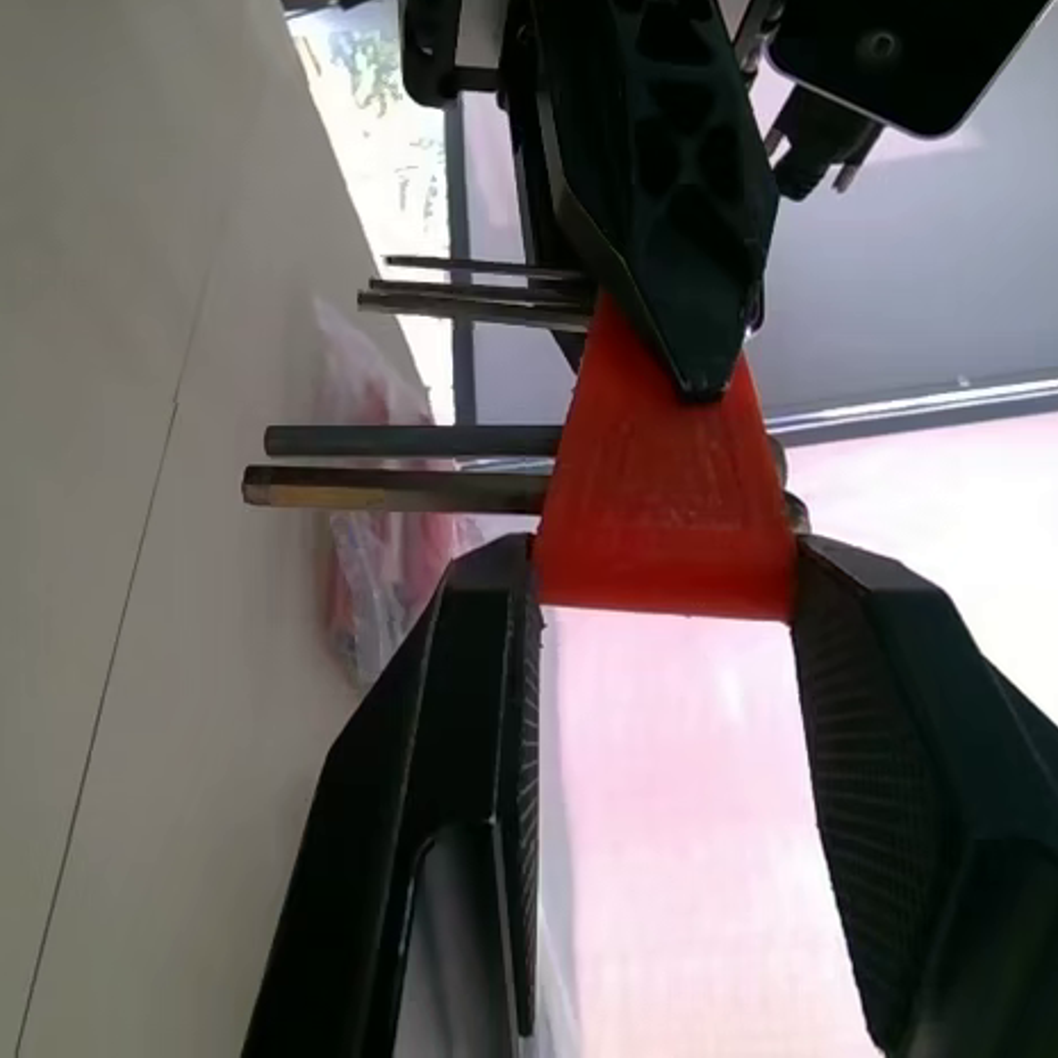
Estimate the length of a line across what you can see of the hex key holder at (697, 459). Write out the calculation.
Real size ~ 2.4 cm
Opposite edges: (558, 449), (774, 465)
Apparent size = sqrt((774 - 558)**2 + (465 - 449)**2) = 217 px
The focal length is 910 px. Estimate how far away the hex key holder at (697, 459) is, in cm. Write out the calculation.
Distance = focal length * real size / apparent size = 910 * 2.4 / 217 = 10.1 cm
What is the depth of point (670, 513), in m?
0.10
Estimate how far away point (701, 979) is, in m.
0.67
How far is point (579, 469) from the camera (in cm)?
10.1
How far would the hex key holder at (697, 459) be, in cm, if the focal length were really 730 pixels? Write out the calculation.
Distance = focal length * real size / apparent size = 730 * 2.4 / 217 = 8.1 cm
